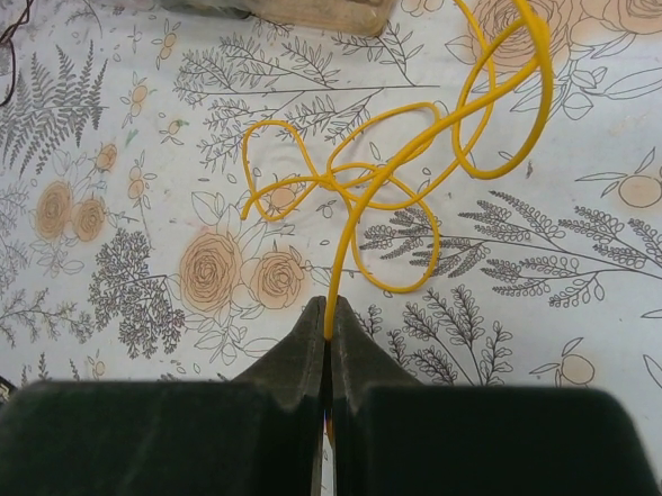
Q1. Which has the lower depth value, the surface at (659, 205) or the surface at (509, 179)?
A1. the surface at (659, 205)

Q2. Is the surface at (292, 151) out past 84 mm from the camera? Write 1 for yes and 0 for no.
A2. 1

Q3. Camera distance of the surface at (445, 18)?
A3. 180 mm

Q4. Give me the range from the camera to the surface at (519, 108).
A4. 160 mm

